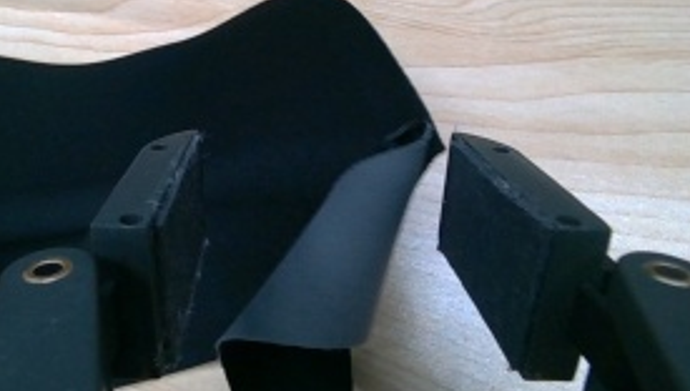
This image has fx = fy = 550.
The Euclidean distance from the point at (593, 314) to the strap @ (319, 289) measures 0.065 m.
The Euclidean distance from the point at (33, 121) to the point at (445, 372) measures 0.171 m.
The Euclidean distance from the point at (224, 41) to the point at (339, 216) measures 0.098 m.
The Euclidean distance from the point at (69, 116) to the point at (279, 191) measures 0.093 m.
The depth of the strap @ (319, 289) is 0.129 m.
